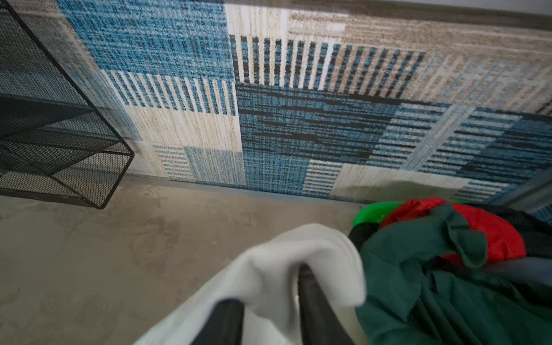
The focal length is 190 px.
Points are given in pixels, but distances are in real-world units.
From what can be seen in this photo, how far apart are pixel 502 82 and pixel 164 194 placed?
61.0 centimetres

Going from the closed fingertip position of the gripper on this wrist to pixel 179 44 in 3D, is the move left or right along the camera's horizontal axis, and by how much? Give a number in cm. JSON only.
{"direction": "left", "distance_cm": 12.5}

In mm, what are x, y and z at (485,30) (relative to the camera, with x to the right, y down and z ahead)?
(232, -144, 211)

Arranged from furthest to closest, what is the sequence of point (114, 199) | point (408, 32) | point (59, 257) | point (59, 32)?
point (114, 199) > point (59, 257) > point (59, 32) > point (408, 32)

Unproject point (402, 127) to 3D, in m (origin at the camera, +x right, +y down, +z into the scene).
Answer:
(0.213, -0.067, 0.319)

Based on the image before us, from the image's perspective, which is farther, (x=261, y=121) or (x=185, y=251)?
(x=185, y=251)

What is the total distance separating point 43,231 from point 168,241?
0.850 feet

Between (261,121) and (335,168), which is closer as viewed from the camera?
(261,121)

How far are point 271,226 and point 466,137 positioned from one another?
0.376 metres

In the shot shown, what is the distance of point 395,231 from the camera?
0.913 ft

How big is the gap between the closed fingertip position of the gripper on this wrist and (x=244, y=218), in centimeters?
34.6

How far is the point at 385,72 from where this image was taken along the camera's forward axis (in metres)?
0.258

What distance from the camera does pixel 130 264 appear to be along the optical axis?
369 millimetres

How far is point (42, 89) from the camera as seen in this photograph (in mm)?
338

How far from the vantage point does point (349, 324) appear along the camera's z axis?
327 mm

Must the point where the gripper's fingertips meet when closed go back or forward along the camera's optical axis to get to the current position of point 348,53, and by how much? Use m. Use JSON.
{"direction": "forward", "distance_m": 0.151}

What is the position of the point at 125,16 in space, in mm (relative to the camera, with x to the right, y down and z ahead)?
(-185, -181, 243)

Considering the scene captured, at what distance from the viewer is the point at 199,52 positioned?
0.872 ft

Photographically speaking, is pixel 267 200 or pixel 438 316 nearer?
pixel 438 316

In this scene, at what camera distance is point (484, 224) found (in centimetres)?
29.1

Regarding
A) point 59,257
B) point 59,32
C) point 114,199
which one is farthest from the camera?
point 114,199

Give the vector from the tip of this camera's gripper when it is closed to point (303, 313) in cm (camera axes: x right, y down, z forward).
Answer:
(1.3, 0.3, -1.6)

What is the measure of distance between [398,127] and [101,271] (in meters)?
0.582

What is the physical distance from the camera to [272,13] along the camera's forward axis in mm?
223

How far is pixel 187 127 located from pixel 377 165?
0.383m

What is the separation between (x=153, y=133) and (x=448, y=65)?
1.606 feet

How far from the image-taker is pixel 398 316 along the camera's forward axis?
0.220 m
